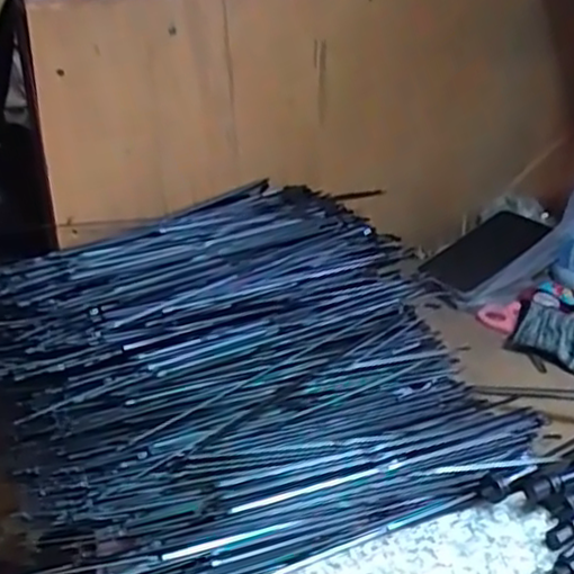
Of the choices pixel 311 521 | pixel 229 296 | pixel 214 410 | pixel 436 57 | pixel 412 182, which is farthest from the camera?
pixel 412 182

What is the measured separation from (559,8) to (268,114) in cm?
35.6

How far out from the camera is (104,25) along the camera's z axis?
0.610 meters

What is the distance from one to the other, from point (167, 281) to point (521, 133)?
0.460m

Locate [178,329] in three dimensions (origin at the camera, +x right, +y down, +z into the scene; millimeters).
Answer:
(-85, 33, 591)

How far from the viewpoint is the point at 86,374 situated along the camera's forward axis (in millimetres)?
555

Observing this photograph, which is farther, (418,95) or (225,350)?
(418,95)

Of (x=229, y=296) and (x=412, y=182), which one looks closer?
(x=229, y=296)

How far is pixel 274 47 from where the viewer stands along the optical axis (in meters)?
0.662

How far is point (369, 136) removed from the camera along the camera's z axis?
0.734 metres

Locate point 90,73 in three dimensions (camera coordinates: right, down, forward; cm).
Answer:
(-15.8, -17.1, 62.8)

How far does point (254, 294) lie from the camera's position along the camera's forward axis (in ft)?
2.078

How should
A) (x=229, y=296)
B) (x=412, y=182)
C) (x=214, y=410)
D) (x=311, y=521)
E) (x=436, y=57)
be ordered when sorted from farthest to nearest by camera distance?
(x=412, y=182)
(x=436, y=57)
(x=229, y=296)
(x=214, y=410)
(x=311, y=521)

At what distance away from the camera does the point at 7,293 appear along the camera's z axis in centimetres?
59.8

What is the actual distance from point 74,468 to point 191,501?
0.087 metres

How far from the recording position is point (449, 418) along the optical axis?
564 millimetres

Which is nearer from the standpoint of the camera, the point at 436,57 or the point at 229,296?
the point at 229,296

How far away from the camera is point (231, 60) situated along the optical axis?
0.658m

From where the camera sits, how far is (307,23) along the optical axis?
65.8 cm

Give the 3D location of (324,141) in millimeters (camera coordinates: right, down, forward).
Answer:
(36, -137, 726)

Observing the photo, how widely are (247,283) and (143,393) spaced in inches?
5.40

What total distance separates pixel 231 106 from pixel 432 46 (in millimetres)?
185

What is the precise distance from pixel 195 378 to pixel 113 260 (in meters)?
0.127
